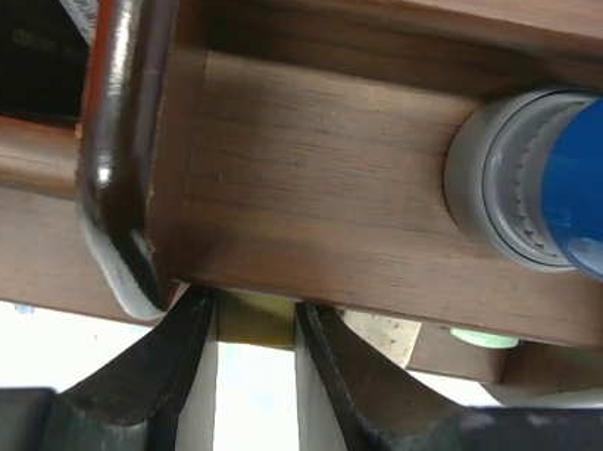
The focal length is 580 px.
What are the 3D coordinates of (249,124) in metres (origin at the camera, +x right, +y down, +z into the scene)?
(-0.010, -0.019, 0.109)

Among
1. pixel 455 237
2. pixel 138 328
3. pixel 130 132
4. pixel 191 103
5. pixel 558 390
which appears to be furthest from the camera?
pixel 138 328

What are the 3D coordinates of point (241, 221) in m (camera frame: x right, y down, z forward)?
(-0.012, -0.001, 0.112)

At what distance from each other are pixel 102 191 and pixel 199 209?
0.04m

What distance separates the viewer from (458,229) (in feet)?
0.38

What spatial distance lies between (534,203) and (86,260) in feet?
0.37

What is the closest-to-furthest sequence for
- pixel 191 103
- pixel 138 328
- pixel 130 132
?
pixel 130 132
pixel 191 103
pixel 138 328

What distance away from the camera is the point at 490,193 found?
98 mm

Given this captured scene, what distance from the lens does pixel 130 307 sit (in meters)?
0.10

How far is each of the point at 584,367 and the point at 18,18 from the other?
0.13 metres

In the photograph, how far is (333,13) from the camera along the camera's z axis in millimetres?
77

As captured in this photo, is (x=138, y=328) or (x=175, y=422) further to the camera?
(x=138, y=328)

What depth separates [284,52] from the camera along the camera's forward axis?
105 mm

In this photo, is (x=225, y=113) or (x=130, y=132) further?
(x=225, y=113)

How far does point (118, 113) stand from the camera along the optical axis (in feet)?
0.21

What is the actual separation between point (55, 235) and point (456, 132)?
0.10 m

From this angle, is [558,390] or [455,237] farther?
[558,390]

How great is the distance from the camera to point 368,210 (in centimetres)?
11.4

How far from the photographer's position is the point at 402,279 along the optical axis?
0.12 meters

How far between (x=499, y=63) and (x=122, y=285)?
0.07 metres

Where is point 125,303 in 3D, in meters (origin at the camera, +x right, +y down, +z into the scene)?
(-0.032, 0.014, 0.102)

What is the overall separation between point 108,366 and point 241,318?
0.181 ft

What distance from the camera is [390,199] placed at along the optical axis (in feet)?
0.37
